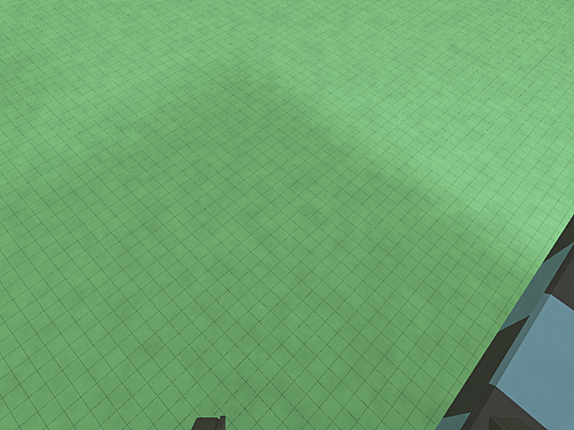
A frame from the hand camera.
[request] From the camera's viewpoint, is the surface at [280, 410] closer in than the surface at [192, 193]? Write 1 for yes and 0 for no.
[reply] 1
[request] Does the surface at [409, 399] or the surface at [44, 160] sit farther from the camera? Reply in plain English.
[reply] Probably the surface at [44, 160].
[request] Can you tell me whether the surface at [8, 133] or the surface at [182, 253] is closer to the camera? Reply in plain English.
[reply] The surface at [182, 253], by the look of it.
